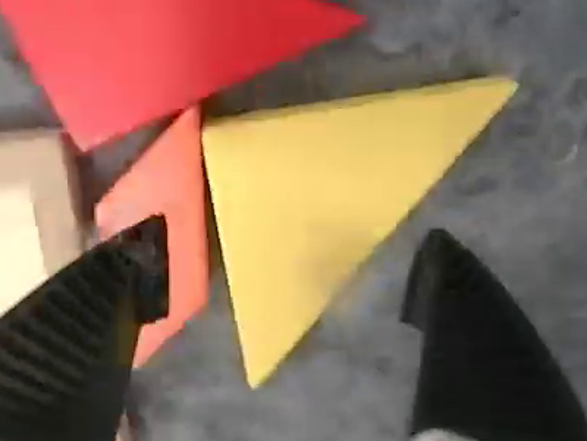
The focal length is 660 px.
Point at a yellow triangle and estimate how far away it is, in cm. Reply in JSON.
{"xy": [326, 178], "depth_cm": 14.8}
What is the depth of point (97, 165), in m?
0.159
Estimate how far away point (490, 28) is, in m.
0.145
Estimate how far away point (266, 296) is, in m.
0.157
